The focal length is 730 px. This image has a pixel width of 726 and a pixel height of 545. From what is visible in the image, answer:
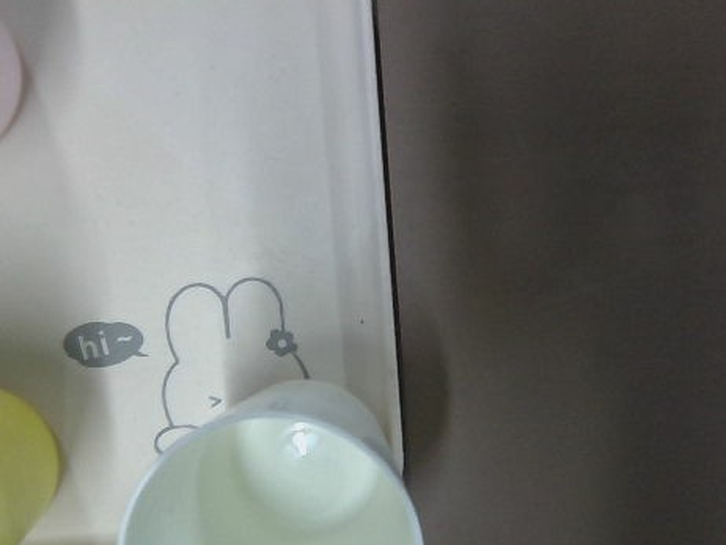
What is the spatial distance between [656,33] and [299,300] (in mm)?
152

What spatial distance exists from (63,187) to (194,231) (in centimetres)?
4.7

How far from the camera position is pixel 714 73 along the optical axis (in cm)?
25.0

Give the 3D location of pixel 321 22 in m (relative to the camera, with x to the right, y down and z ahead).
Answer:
(-0.014, -0.083, 0.249)

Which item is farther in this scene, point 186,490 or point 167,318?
point 167,318

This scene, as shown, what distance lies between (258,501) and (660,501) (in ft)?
0.487

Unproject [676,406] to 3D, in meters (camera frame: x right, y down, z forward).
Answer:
(0.114, 0.048, 0.259)

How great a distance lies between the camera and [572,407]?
261mm

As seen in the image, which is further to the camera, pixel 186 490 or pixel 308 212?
pixel 308 212

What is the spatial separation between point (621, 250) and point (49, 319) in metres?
0.204

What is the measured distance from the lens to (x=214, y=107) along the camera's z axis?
0.254m

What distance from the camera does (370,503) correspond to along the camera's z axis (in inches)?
10.18

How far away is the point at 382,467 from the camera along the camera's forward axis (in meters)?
0.179

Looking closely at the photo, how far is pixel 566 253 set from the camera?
256 mm

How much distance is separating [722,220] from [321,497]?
0.570 ft

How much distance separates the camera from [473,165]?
255 millimetres

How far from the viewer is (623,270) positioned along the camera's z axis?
256mm

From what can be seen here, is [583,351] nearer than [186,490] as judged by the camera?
No

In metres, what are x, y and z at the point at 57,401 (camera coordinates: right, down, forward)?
(-0.110, 0.047, 0.263)

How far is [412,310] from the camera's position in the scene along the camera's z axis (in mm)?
260

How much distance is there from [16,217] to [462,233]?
0.156m
